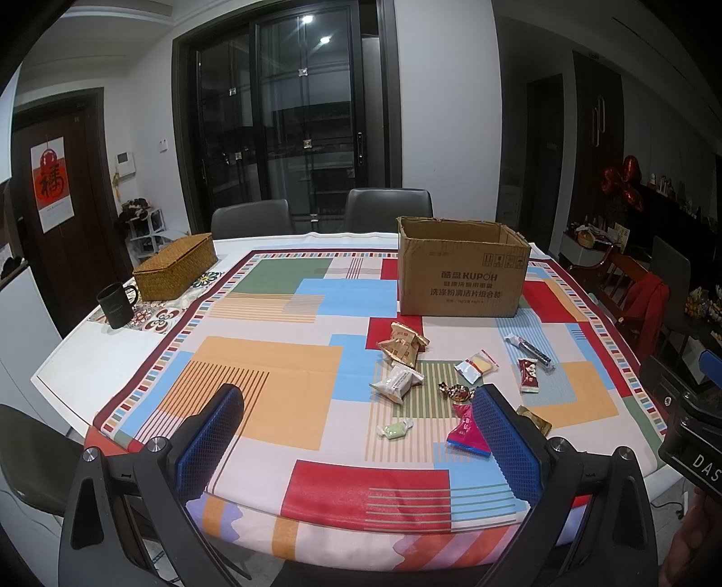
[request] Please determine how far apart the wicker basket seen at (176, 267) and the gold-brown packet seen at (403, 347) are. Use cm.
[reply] 60.2 cm
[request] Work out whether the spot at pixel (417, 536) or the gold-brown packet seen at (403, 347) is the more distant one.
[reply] the gold-brown packet seen at (403, 347)
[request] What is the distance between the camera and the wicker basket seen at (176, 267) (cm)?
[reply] 60.8 cm
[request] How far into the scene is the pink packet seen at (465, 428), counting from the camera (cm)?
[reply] 27.9 cm
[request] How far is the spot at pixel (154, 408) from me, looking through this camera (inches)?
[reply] 13.0 in
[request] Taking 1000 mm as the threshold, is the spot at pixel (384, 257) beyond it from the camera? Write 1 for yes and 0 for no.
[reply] 0
